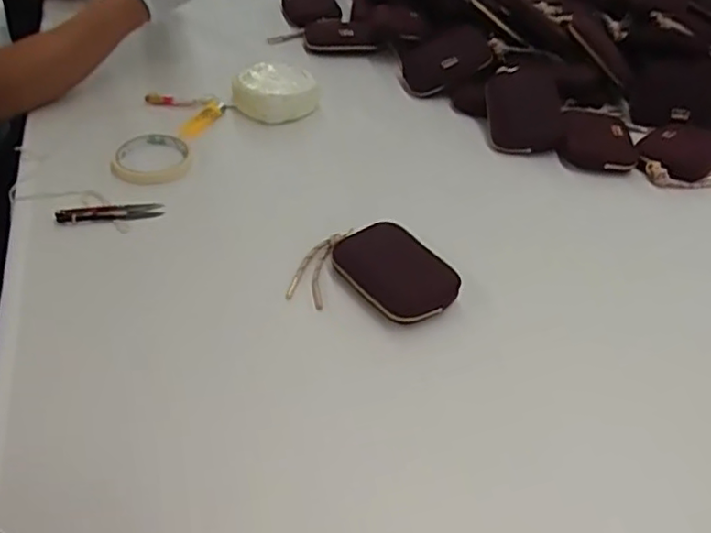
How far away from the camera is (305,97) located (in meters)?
0.81

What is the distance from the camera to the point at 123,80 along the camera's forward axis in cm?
84.2

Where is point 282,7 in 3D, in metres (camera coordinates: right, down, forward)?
(-0.121, -0.428, 1.040)

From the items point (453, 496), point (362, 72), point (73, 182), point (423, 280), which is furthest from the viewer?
point (362, 72)

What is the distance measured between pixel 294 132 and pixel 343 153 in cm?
7.0

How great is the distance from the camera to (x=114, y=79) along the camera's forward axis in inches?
32.97

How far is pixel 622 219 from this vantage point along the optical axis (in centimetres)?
68.6

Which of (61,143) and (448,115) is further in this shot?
(448,115)

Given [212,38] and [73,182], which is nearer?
[73,182]

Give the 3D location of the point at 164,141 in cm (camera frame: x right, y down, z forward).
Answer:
(-22.4, -14.6, 72.5)

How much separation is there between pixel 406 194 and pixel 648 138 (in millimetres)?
310

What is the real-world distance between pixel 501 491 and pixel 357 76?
2.090 feet

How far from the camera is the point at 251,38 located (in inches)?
38.76

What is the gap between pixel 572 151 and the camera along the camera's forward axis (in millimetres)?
769

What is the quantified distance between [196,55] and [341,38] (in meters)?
0.24

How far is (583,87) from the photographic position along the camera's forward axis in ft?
2.85

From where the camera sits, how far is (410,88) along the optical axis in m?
0.90

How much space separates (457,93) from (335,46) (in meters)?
0.22

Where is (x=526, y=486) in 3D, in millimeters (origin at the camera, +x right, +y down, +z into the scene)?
(133, 172, 493)

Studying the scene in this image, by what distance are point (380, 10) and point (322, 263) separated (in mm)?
561

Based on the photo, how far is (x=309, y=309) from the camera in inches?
23.10

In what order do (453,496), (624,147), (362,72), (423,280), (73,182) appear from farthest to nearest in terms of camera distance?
(362,72)
(624,147)
(73,182)
(423,280)
(453,496)

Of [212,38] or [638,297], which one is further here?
[212,38]
